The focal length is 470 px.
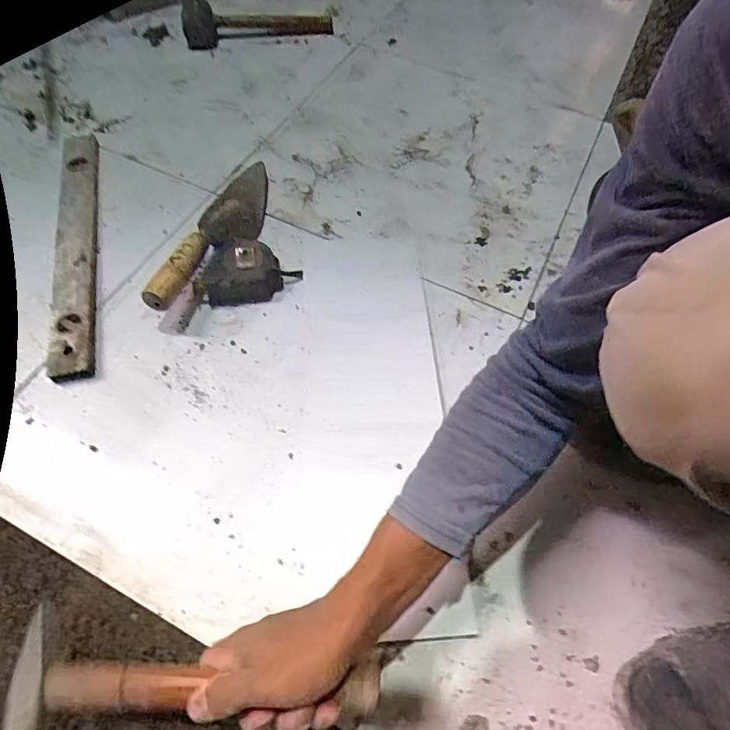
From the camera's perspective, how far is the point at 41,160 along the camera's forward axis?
80.0 cm

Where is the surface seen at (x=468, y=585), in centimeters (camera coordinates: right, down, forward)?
(10.2, 21.7, 46.7)

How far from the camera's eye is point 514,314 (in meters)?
0.646

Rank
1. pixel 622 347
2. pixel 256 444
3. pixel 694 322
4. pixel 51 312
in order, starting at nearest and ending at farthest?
1. pixel 694 322
2. pixel 622 347
3. pixel 256 444
4. pixel 51 312

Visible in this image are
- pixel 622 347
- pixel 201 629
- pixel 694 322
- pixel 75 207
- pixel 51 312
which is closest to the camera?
pixel 694 322

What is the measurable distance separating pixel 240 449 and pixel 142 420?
0.122 m

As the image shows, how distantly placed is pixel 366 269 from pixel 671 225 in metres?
0.456

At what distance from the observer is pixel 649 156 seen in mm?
242

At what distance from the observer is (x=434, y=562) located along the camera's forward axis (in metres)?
0.360

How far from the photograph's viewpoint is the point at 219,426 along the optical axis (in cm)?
54.9

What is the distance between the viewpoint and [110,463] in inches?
20.75

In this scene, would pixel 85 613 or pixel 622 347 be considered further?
pixel 85 613

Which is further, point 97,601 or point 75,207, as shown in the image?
point 75,207

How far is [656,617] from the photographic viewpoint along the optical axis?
1.543 feet

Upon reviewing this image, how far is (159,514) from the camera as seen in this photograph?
1.636 feet

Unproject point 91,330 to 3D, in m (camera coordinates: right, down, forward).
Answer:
(-0.345, -0.044, 0.599)

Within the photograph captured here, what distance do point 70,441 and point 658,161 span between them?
592mm

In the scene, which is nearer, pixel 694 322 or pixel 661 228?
pixel 694 322

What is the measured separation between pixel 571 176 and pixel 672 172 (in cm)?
63.5

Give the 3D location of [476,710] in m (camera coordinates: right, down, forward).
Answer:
(0.100, 0.309, 0.425)

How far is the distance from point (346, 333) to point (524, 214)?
14.29 inches

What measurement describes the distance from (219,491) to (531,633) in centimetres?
34.4

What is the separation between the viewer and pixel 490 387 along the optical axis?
1.225ft
